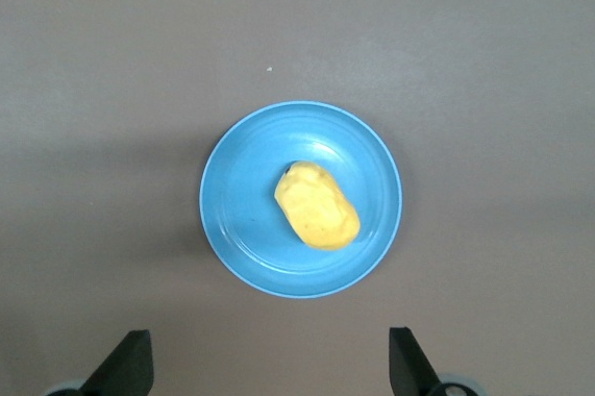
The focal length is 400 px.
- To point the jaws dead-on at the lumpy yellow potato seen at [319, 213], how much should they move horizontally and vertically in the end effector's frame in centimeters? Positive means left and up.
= [-3.2, +1.6]
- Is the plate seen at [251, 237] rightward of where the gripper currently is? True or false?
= False.
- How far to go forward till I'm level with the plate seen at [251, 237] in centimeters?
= 25.2
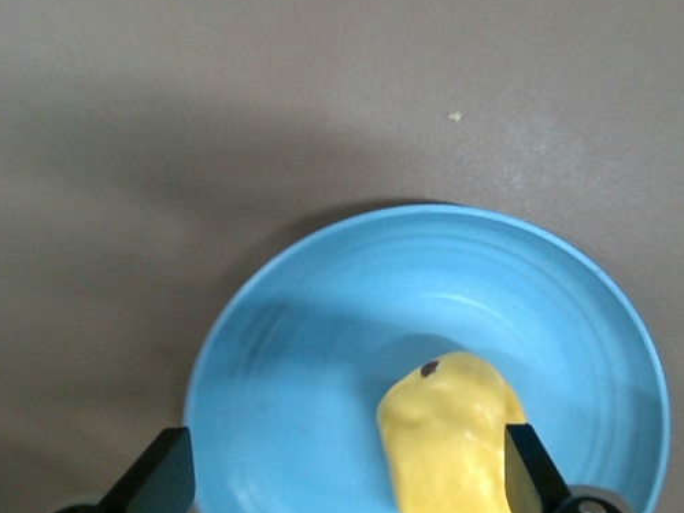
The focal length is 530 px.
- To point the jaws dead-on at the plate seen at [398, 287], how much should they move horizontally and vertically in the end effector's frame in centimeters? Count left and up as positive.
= [-1.7, +3.5]
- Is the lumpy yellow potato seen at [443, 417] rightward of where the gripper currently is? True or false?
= True.
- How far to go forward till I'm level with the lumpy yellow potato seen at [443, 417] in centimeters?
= 2.3
